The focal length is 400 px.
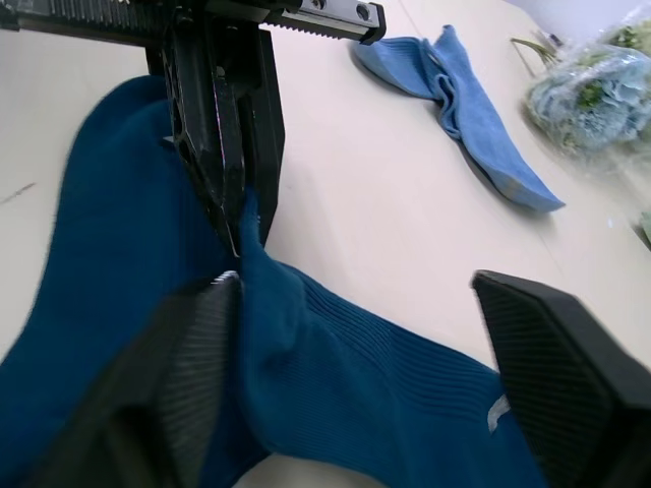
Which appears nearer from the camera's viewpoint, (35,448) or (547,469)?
(547,469)

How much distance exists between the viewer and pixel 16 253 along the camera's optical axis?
148 mm

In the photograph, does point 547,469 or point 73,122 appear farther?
point 73,122

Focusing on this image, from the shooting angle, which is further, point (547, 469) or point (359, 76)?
point (359, 76)

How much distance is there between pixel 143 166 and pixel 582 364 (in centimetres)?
18.8

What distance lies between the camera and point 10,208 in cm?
15.7

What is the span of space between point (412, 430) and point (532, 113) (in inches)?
15.77

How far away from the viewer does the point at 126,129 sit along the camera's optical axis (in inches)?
7.72

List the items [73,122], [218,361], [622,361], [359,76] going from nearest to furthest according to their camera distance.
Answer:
[622,361] → [218,361] → [73,122] → [359,76]

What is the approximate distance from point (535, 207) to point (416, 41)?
0.660 ft

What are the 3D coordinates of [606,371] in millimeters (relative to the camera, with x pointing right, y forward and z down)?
(43, 60, 20)

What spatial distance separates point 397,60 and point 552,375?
1.158ft

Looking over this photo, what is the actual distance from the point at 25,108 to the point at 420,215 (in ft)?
0.74

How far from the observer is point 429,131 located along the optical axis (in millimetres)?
340

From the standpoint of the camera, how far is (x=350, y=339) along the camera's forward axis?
7.33 inches

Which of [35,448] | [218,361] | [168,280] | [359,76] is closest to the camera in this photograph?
[218,361]

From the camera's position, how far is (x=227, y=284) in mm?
99

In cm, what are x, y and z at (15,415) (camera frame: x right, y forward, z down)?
(-9.3, 11.8, 5.2)

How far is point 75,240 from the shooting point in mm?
158

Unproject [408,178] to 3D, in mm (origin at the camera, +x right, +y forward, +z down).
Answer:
(59, 285, -45)

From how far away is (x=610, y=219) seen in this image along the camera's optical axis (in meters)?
0.40

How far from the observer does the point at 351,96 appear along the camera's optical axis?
316 mm
